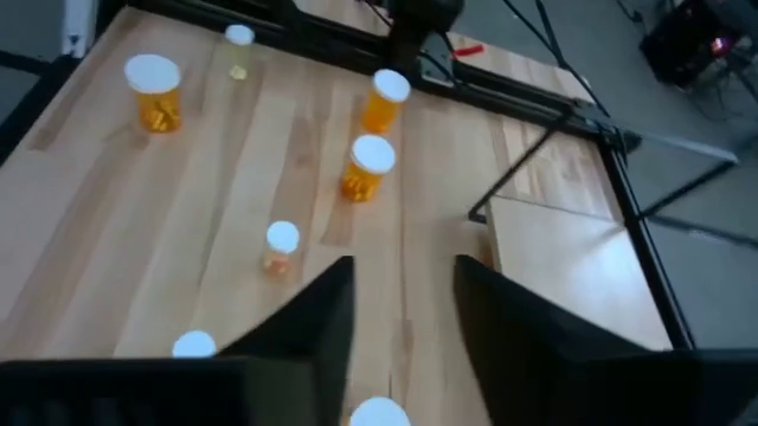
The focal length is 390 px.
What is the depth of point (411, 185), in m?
0.47
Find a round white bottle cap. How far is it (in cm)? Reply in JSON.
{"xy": [391, 83], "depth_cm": 45.6}
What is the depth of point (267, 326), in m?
0.07
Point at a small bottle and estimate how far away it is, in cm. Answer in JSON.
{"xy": [282, 236], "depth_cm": 31.5}
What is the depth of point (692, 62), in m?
2.86
